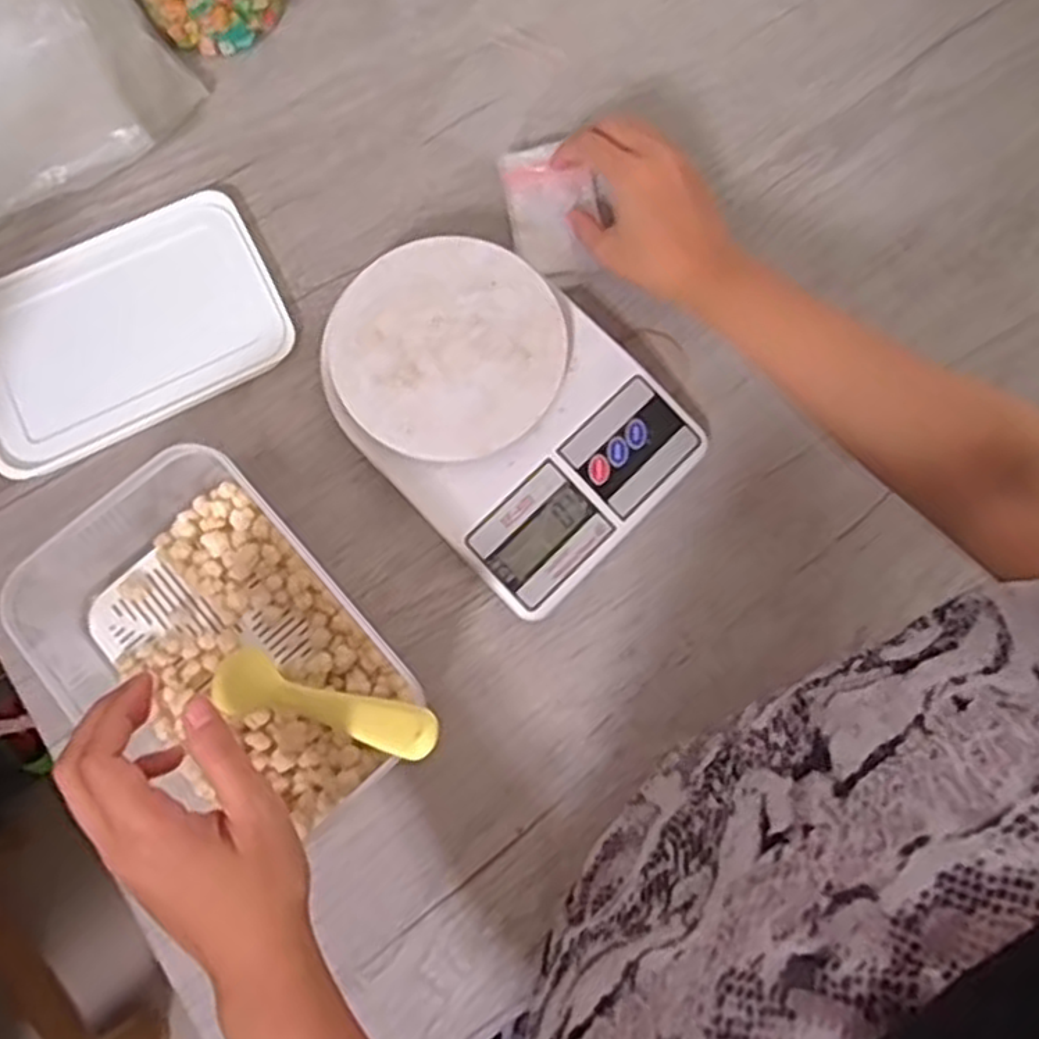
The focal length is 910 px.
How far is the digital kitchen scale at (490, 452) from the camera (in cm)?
52.1
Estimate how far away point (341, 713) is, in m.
0.422
